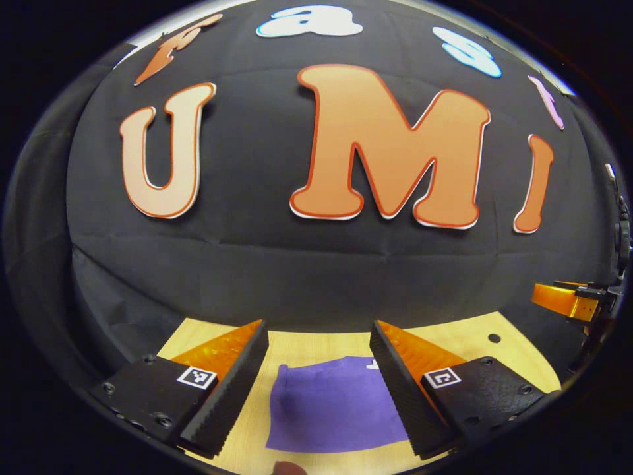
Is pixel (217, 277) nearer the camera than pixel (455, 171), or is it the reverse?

pixel (455, 171)

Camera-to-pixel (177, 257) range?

462 mm

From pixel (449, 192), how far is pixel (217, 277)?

580 mm

